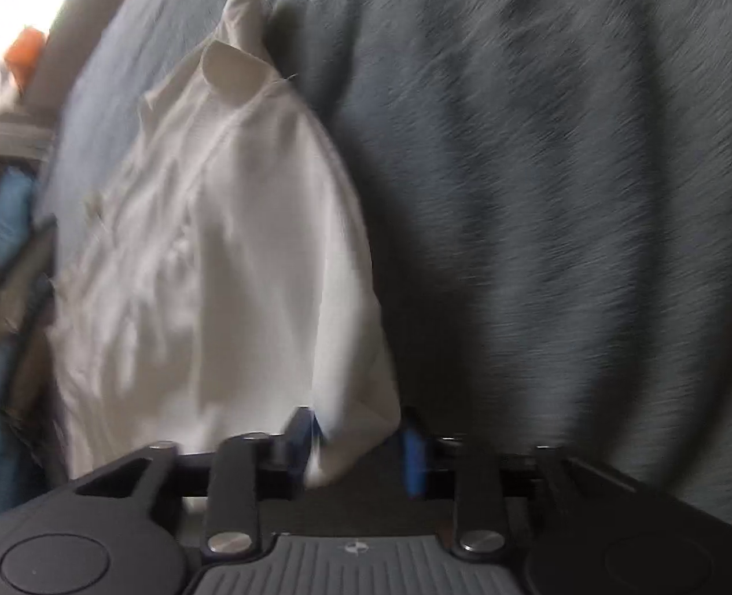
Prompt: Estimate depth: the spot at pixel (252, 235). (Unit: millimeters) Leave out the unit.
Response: 171

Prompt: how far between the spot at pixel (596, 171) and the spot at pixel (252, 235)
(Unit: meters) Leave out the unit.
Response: 0.13

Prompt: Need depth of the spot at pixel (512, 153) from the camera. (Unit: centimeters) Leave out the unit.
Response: 14

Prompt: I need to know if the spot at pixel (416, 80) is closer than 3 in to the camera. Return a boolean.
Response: false

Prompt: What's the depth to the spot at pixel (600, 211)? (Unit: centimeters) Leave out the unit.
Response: 12

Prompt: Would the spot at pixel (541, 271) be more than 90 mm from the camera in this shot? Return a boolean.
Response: true

